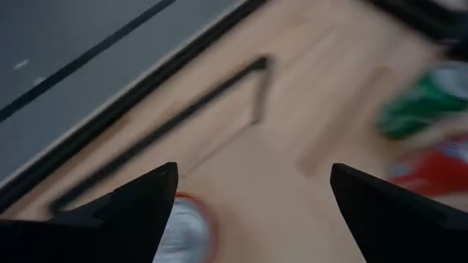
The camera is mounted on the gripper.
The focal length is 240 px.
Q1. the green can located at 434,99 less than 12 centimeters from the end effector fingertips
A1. nope

